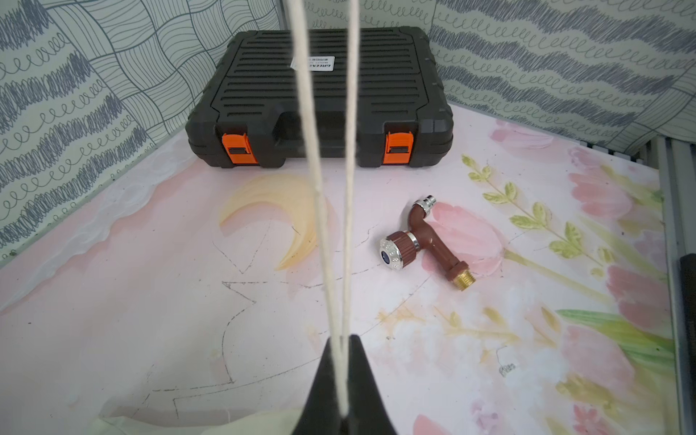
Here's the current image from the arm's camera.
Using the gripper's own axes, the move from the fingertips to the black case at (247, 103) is 13.5 cm to the left, 6.0 cm up and 31.0 cm forward.
